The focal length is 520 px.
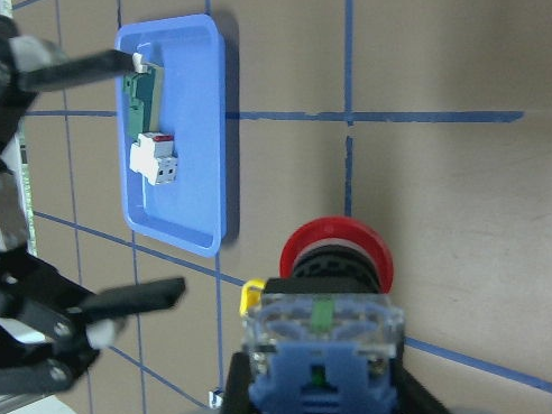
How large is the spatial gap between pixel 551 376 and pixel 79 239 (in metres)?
0.922

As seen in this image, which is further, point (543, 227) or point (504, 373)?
point (504, 373)

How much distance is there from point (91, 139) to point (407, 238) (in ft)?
2.257

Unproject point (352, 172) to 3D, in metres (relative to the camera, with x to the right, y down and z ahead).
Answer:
(0.086, -0.039, 0.583)

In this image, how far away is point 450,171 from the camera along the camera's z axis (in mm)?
501

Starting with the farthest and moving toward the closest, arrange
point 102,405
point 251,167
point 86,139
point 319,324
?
1. point 102,405
2. point 86,139
3. point 251,167
4. point 319,324

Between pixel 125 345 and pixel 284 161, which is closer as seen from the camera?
pixel 284 161

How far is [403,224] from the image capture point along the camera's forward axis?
547mm

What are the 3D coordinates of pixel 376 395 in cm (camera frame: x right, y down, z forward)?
(2.4, 4.4, 12.3)

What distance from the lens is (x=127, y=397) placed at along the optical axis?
1.054m

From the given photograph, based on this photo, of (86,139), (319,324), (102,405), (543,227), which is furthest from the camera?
(102,405)

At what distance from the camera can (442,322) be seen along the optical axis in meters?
0.534

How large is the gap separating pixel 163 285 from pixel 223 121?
47.9 cm

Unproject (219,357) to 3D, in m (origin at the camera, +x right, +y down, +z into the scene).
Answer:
(-0.088, 0.234, 0.817)

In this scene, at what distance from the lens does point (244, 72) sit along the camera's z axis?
679mm

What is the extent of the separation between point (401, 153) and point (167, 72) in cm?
42.3

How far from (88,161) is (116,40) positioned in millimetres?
270

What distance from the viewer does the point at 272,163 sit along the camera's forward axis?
66.9 centimetres

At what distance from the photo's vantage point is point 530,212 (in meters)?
0.456

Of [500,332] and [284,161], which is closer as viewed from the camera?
[500,332]

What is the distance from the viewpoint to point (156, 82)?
2.637ft

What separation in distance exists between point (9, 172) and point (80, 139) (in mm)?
873

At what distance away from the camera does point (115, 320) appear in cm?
22.0
